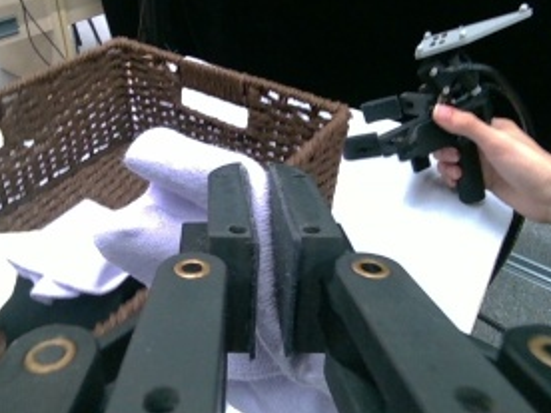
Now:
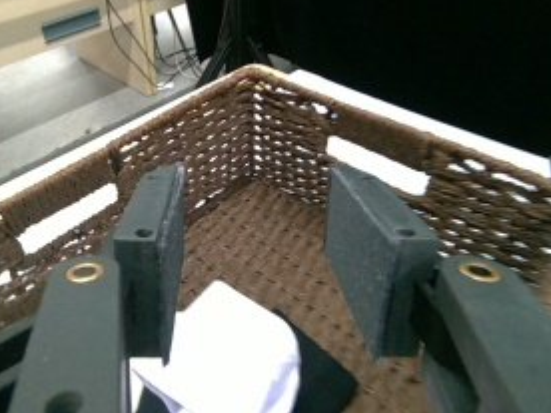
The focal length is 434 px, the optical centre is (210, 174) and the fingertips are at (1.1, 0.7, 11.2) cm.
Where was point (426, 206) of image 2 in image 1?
[250, 134]
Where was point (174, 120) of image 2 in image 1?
[50, 78]
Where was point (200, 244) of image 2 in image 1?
[82, 186]
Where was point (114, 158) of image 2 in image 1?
out of view
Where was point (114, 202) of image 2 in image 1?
[1, 147]
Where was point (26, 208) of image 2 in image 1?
out of view
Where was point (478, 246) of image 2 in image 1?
[288, 160]
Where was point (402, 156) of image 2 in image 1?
[229, 96]
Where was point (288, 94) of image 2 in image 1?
[148, 58]
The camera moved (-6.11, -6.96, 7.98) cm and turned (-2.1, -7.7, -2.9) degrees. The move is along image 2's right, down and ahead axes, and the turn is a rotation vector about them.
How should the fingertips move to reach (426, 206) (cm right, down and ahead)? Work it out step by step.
In image 1: (250, 134)
Lens distortion: small
With the camera's turn undone = (250, 134) rotated by (2.1, 7.7, 2.9) degrees = (313, 120)
Parallax in x = 313 - 426 = -113 px
Pixels from centre = 313 - 210 = 103 px
Depth = (focal length * move right - pixels from centre * move ahead) / parallax = (434 * (-6.11) - 103 * 7.98) / (-113) = (-2651.74 - 821.94) / (-113) = -3473.68 / (-113) = 30.7 cm
Right of the camera = (x - centre x) * depth / focal length = (426 - 210) * 30.7 / 434 = 15.3 cm
Down from the camera = (y - centre y) * depth / focal length = (206 - 174) * 30.7 / 434 = 2.3 cm
Offset = (right, down, depth) - fingertips = (15.3, 2.3, 30.7) - (1.1, 0.7, 11.2) = (14.2, 1.6, 19.5) cm
Is that point where the fingertips would close? no
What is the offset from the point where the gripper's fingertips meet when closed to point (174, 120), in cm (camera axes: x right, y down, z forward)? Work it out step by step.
In image 1: (50, 78)
Lens distortion: small
With the camera's turn undone = (50, 78) rotated by (2.1, 7.7, 2.9) degrees = (118, 59)
Parallax in y = 59 - 120 = -61 px
Pixels from centre = 59 - 174 = -115 px
Depth = (focal length * move down - pixels from centre * move ahead) / parallax = (434 * (-6.96) - (-115) * 7.98) / (-61) = (-3020.64 - (-917.7)) / (-61) = -2102.94 / (-61) = 34.5 cm
Right of the camera = (x - centre x) * depth / focal length = (174 - 210) * 34.5 / 434 = -2.9 cm
Down from the camera = (y - centre y) * depth / focal length = (120 - 174) * 34.5 / 434 = -4.3 cm
Offset = (right, down, depth) - fingertips = (-2.9, -4.3, 34.5) - (1.1, 0.7, 11.2) = (-4.0, -5.0, 23.3) cm
Is that point where the fingertips would close? no
